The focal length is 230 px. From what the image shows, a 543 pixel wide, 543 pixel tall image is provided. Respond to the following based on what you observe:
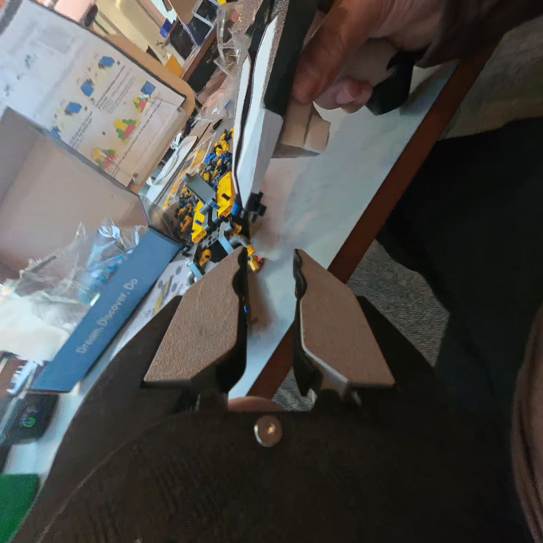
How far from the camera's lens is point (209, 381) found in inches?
2.59

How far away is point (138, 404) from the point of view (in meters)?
0.058

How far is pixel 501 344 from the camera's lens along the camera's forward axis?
0.586ft

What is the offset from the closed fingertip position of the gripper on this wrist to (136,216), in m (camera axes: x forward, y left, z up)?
(0.356, 0.301, 0.108)

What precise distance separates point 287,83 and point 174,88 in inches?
23.69

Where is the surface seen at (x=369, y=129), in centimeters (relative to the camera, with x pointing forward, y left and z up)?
(20.4, -8.8, 12.8)

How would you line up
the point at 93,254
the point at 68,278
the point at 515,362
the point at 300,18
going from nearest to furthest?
the point at 300,18 → the point at 515,362 → the point at 68,278 → the point at 93,254

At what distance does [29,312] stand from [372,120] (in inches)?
17.96

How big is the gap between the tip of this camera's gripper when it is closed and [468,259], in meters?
0.200

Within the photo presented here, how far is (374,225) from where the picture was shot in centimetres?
17.9

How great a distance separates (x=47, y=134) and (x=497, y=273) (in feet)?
2.362

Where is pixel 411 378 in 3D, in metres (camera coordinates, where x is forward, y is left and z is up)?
(0.064, -0.039, -0.030)

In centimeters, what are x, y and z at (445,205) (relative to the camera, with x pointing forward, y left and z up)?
(25.0, -19.0, 7.3)

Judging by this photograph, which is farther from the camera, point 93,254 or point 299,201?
point 93,254

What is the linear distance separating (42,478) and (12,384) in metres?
0.458

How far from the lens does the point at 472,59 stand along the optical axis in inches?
6.93

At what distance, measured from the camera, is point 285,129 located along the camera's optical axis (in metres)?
0.146

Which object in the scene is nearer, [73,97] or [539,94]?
[73,97]

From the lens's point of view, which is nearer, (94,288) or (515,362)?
(515,362)

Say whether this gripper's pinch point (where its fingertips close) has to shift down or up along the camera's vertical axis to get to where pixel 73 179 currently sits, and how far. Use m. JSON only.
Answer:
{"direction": "up", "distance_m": 0.183}

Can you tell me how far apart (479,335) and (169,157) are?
892mm

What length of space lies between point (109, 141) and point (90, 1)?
7.269m

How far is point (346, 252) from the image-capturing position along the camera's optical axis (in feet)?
0.572

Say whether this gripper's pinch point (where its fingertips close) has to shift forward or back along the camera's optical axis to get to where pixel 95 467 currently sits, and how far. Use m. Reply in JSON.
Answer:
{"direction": "back", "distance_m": 0.105}

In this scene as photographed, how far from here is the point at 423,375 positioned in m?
0.065

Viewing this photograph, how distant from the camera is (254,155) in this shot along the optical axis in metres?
0.145

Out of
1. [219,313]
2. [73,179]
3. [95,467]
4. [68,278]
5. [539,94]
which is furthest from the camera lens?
[539,94]
